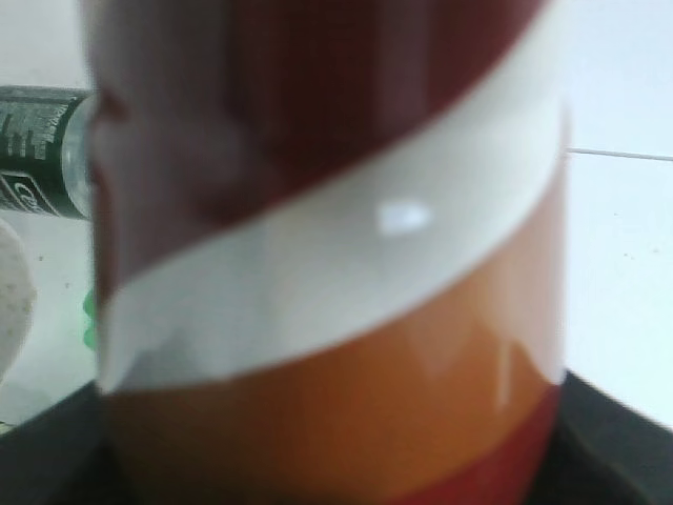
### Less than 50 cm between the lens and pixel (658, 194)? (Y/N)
Y.

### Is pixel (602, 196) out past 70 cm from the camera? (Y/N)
N.

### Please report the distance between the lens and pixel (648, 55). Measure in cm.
Roughly 35.0 cm.

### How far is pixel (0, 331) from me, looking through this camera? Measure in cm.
Roughly 18.7 cm.

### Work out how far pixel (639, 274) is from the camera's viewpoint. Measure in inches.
Roughly 14.6 in.

